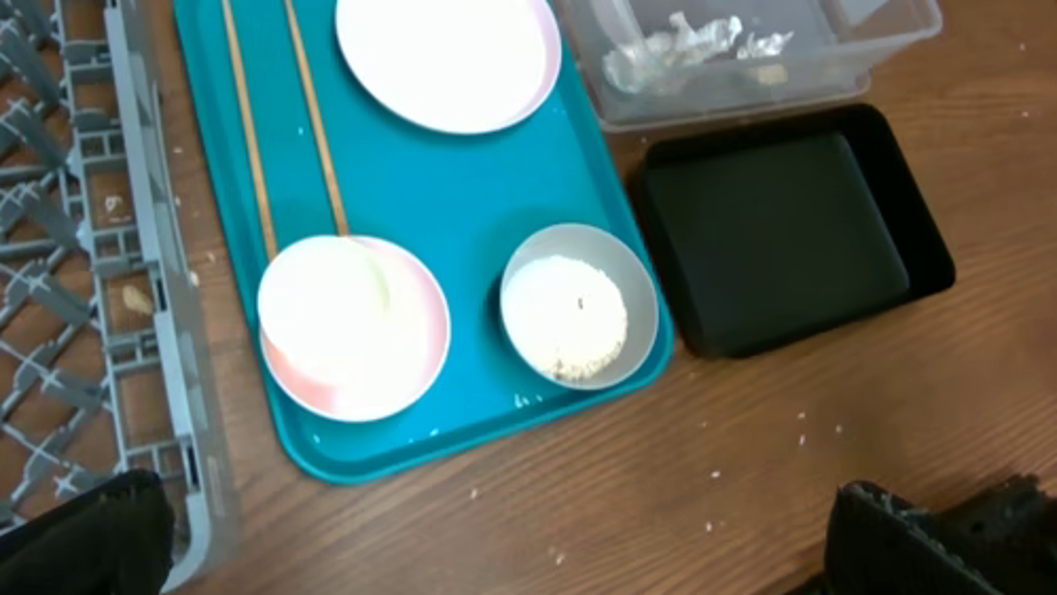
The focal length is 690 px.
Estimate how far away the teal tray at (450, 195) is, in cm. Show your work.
Real size ≈ 30.5 cm
Edges: (228, 236), (598, 130)
Apparent size = √((598 - 228)² + (236 - 130)²) = 385 px
Depth = focal length · real size / apparent size = 690 · 30.5 / 385 = 54.7 cm
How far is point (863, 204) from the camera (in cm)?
65.2
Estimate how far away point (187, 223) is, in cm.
47.9
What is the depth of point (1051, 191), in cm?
73.8
